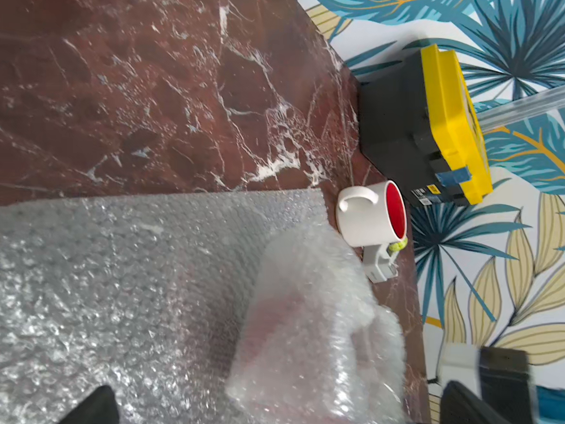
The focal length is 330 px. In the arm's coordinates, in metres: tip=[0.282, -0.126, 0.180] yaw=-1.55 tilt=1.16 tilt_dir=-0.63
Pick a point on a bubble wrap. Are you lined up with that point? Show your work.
Bubble wrap: at (77, 295)
Spot straight below the gripper: (47, 366)
Error right in the picture ≈ 0.009 m
Error up in the picture ≈ 0.037 m
Picture right, in the arm's axes = (cos(yaw), sin(yaw)) = (cos(-1.55), sin(-1.55)) = (0.021, -1.000)
Picture up, in the arm's axes = (-sin(yaw), cos(yaw)) = (1.000, 0.021)
Move = error right × picture right + error up × picture up = 0.009 × (0.021, -1.000) + 0.037 × (1.000, 0.021) = (0.037, -0.008) m
New position = tip + move = (0.282, -0.126) + (0.037, -0.008) = (0.319, -0.134) m
Length of the move = √(0.037² + (-0.008)²) = 0.038 m
Lined up (within 0.02 m)? 0.038 ≥ 0.02, so no
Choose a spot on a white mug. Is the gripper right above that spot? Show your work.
White mug: at (371, 208)
Spot straight below the gripper: (47, 366)
Error right in the picture ≈ 0.341 m
Error up in the picture ≈ 0.173 m
Picture right, in the arm's axes = (cos(yaw), sin(yaw)) = (cos(-1.55), sin(-1.55)) = (0.021, -1.000)
Picture up, in the arm's axes = (-sin(yaw), cos(yaw)) = (1.000, 0.021)
Move = error right × picture right + error up × picture up = 0.341 × (0.021, -1.000) + 0.173 × (1.000, 0.021) = (0.180, -0.337) m
New position = tip + move = (0.282, -0.126) + (0.180, -0.337) = (0.462, -0.463) m
Length of the move = √(0.180² + (-0.337)²) = 0.382 m
Lined up (within 0.02 m)? 0.382 ≥ 0.02, so no
